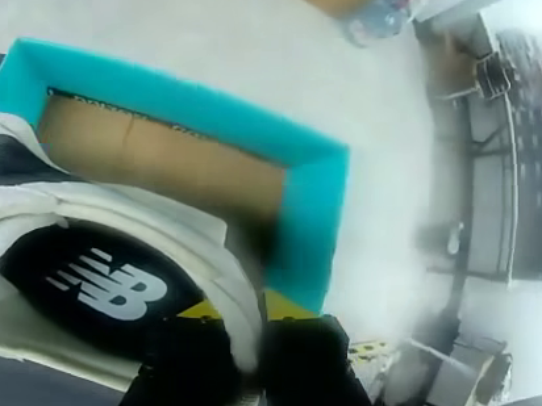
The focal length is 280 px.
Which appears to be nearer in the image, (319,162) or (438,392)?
(319,162)

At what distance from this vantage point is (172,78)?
230 millimetres

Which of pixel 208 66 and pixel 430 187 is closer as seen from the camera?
pixel 208 66

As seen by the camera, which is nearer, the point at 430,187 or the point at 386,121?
the point at 386,121

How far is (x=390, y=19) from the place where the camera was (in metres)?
1.32

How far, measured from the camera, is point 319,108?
1.45 meters

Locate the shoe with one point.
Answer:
(38, 226)

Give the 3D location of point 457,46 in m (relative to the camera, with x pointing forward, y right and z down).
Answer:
(1.893, 1.816, -1.443)

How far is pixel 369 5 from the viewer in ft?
4.38

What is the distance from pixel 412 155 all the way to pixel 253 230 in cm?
181.2

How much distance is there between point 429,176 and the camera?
1.94m

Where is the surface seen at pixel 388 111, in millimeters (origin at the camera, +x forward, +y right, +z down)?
(1732, 825, -625)

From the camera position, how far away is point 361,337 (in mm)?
1603

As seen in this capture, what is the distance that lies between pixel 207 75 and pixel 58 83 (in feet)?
3.36

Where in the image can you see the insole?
[91, 284]

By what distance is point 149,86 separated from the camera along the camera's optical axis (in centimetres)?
25.0

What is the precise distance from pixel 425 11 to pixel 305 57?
5.756 ft

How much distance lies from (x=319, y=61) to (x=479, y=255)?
2.11 m

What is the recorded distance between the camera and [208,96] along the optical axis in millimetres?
258
